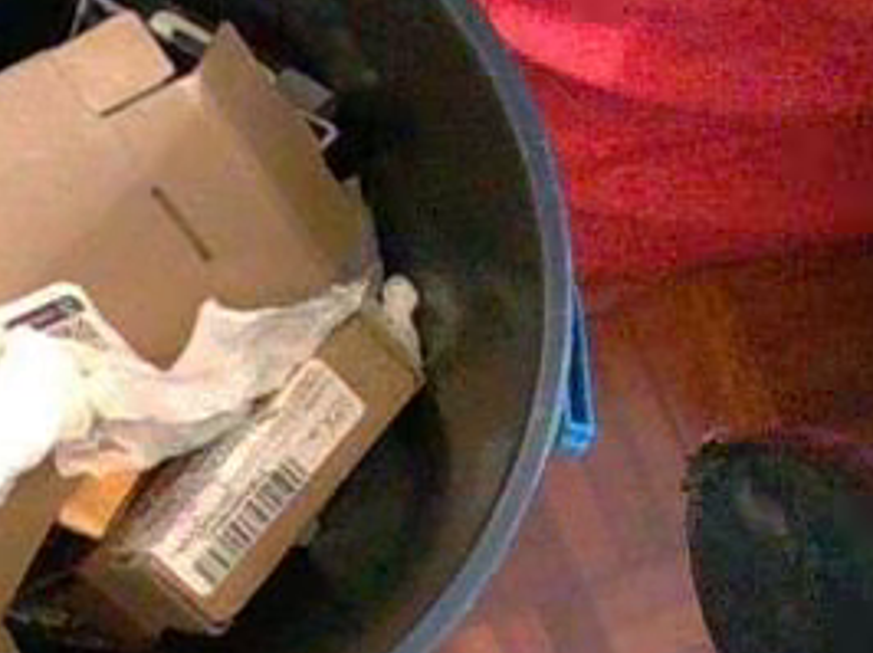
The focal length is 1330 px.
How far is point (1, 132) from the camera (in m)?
0.452
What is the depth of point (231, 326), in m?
0.490
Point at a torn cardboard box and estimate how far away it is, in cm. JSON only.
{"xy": [47, 214], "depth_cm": 47.2}
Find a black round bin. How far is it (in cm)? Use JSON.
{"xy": [60, 283], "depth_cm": 48.8}
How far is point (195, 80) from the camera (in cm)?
44.4
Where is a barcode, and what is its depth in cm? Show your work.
Position in the image: (251, 533)
Opposite edges: (200, 577), (297, 465)
Apparent size = sqrt((297 - 200)^2 + (577 - 465)^2) = 148 px
Real size: about 5.5 cm
Depth = focal length * real size / apparent size = 1330 * 5.5 / 148 = 49.4 cm
